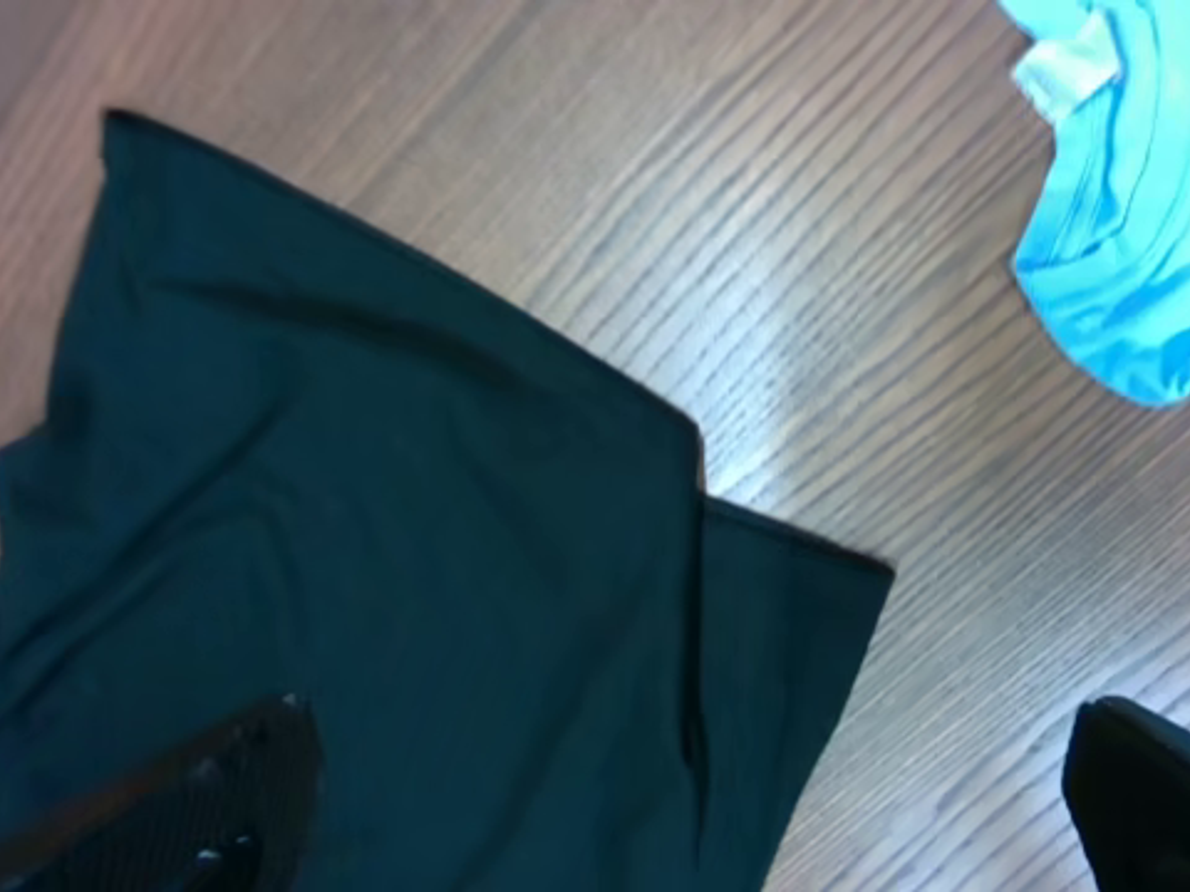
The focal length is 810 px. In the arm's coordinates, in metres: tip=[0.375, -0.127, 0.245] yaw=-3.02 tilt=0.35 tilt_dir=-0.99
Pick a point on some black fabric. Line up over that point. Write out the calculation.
Black fabric: at (348, 504)
Spot straight below the gripper: (789, 457)
Offset right in the picture ≈ -0.207 m
Offset up in the picture ≈ -0.028 m
Picture right, in the arm's axes = (cos(yaw), sin(yaw)) = (cos(-3.02), sin(-3.02)) = (-0.993, -0.121)
Picture up, in the arm's axes = (-sin(yaw), cos(yaw)) = (0.121, -0.993)
Move = offset right × picture right + offset up × picture up = -0.207 × (-0.993, -0.121) + (-0.028) × (0.121, -0.993) = (0.202, 0.053) m
Goal = tip + move = (0.375, -0.127) + (0.202, 0.053) = (0.577, -0.074) m
Distance to move = √(0.202² + 0.053²) = 0.209 m
Lined up before the move (within 0.02 m)? 0.209 ≥ 0.02, so no
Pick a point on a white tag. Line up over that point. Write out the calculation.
White tag: at (1064, 70)
Spot straight below the gripper: (789, 457)
Offset right in the picture ≈ 0.101 m
Offset up in the picture ≈ 0.150 m
Picture right, in the arm's axes = (cos(yaw), sin(yaw)) = (cos(-3.02), sin(-3.02)) = (-0.993, -0.121)
Picture up, in the arm's axes = (-sin(yaw), cos(yaw)) = (0.121, -0.993)
Move = offset right × picture right + offset up × picture up = 0.101 × (-0.993, -0.121) + 0.150 × (0.121, -0.993) = (-0.082, -0.161) m
Goal = tip + move = (0.375, -0.127) + (-0.082, -0.161) = (0.293, -0.288) m
Distance to move = √((-0.082)² + (-0.161)²) = 0.181 m
Lined up before the move (within 0.02 m)? 0.181 ≥ 0.02, so no
